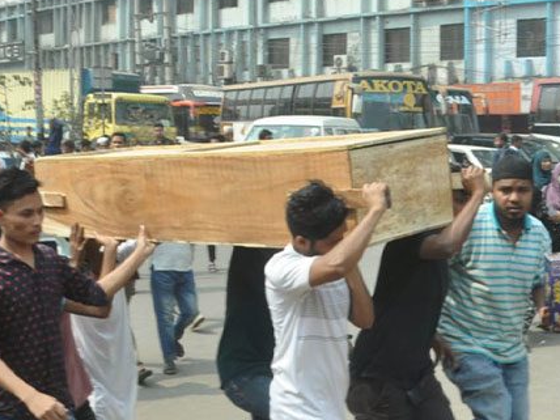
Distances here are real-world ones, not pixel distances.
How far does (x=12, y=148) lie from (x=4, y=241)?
1766 cm

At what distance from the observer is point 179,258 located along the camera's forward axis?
312 inches

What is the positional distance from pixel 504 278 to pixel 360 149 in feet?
4.67

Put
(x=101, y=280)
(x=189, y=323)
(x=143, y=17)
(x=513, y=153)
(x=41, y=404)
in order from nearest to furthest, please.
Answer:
1. (x=41, y=404)
2. (x=101, y=280)
3. (x=513, y=153)
4. (x=189, y=323)
5. (x=143, y=17)

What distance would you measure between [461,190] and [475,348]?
2.72 feet

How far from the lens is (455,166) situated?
4.51 metres

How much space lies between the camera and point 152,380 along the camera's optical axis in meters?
7.91

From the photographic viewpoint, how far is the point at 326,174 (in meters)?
3.54

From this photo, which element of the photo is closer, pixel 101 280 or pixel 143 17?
pixel 101 280

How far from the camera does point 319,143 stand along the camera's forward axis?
12.5 feet

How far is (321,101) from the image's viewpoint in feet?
88.0

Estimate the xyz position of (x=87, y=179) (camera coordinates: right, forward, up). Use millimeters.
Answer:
(-777, 4201, 121)

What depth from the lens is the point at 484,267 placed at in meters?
4.58

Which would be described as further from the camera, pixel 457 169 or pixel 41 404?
pixel 457 169

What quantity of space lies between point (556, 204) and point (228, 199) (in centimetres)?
693

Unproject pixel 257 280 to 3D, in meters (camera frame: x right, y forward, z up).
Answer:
(-0.10, 4.37, -0.30)

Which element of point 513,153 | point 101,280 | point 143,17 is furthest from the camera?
point 143,17

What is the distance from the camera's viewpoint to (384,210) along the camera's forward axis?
11.3ft

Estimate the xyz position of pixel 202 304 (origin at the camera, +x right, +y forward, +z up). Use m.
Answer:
(-0.84, 11.17, -1.02)

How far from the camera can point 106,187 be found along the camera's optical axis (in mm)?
4131

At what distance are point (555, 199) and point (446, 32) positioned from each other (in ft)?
89.8

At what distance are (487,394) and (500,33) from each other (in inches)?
1266

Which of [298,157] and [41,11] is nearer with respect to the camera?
[298,157]
